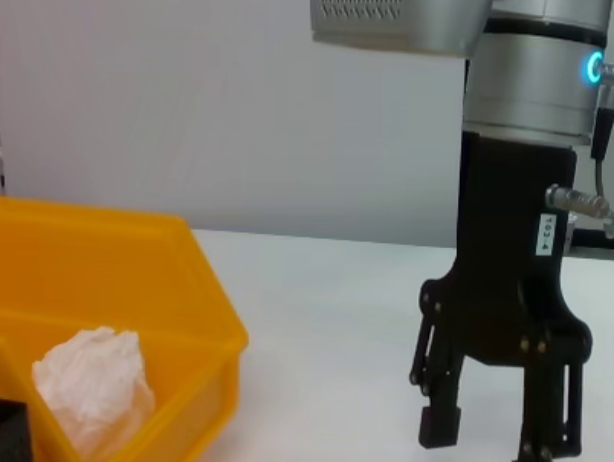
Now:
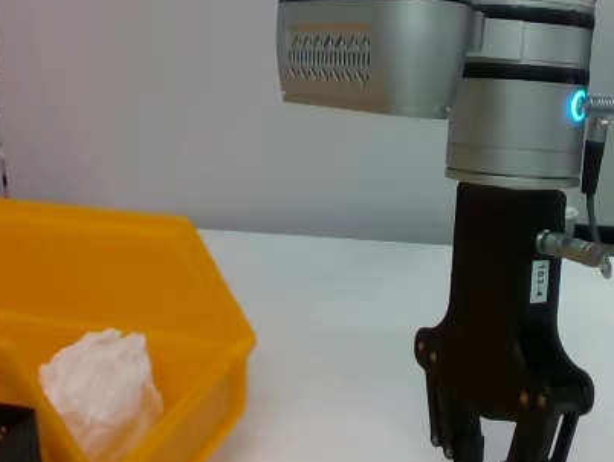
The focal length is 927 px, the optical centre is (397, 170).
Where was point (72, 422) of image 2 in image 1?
[64, 419]
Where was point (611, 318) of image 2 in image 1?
[604, 321]
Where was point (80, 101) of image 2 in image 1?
[77, 101]
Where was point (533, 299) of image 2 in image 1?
moved
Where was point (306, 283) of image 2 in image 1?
[300, 284]
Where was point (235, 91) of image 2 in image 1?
[233, 92]
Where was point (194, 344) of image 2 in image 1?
[187, 343]
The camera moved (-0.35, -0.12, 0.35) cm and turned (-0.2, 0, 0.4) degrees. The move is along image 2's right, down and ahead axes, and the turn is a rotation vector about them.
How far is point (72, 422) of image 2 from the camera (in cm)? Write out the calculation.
In image 1: (64, 419)
Lens distortion: small
Without the rotation = (64, 419) rotated by (0.2, 0, -0.4) degrees = (66, 418)
Parallax in x = 66 − 72 = -6 px, too small to triangulate
Depth ≈ 39.0 cm
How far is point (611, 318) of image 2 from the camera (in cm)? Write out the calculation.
In image 1: (604, 321)
Lens distortion: small
Without the rotation = (604, 321) rotated by (0.2, 0, -0.4) degrees = (605, 316)
Parallax in x = 605 − 611 = -6 px, too small to triangulate
Depth ≈ 63.3 cm
